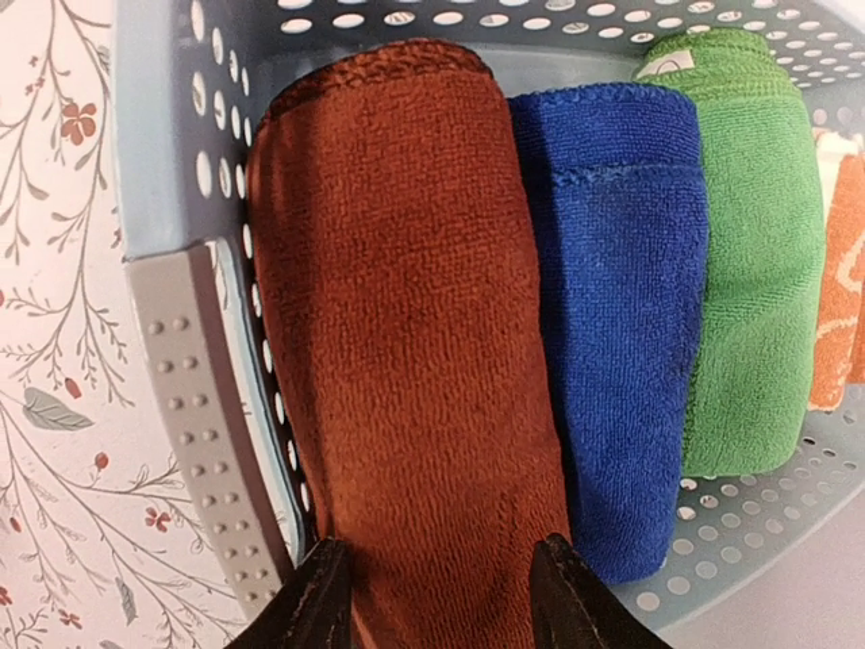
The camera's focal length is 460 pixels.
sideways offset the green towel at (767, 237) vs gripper My estimate is 11 cm to the right.
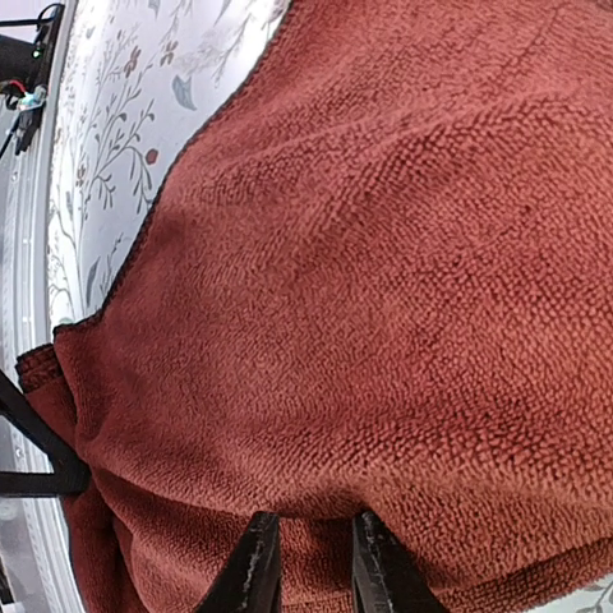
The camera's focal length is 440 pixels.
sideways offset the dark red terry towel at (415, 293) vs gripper My estimate is 2 cm to the right.
